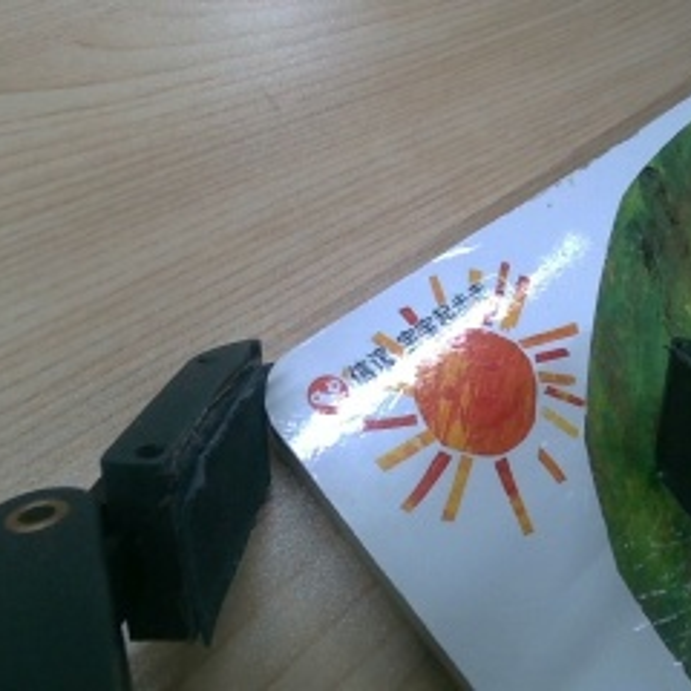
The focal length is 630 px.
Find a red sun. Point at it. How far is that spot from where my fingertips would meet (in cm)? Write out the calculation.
Where the fingertips would meet: at (454, 381), depth: about 11.2 cm
Red sun: at (476, 387), depth: about 10.1 cm
Ahead = object depth - fingertip depth = 10.1 - 11.2 = -1.1 cm
Right of the fingertips: about 0.2 cm
Down from the fingertips: about 0.0 cm
Total distance = sqrt(ahead^2 + right^2 + down^2) = sqrt((-1.1)^2 + 0.2^2 + 0.0^2) = 1.1 cm
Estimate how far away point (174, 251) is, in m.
0.125
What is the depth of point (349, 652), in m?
0.100
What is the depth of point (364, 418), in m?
0.096
